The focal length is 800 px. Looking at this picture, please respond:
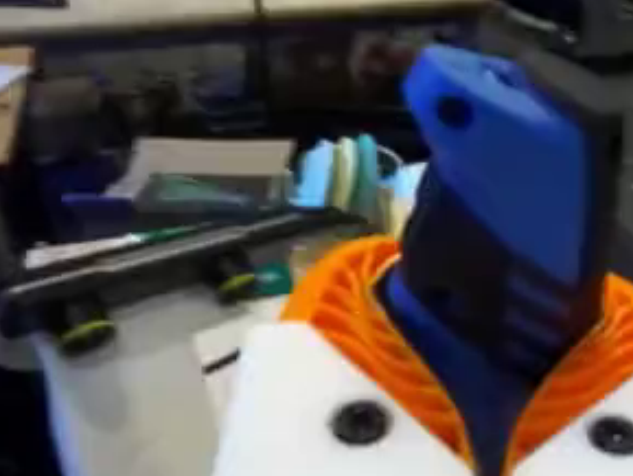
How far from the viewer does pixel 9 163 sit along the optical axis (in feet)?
4.09

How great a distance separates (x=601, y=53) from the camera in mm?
3843

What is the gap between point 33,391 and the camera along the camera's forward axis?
34.4 centimetres

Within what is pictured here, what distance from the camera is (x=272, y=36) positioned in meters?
1.98

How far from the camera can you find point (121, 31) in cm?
183.2

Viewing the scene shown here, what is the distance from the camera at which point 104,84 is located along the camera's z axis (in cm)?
272.5

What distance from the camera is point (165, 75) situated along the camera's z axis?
2.73 metres

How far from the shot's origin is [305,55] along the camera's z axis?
90.09 inches

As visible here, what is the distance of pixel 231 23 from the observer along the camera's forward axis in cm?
191.7
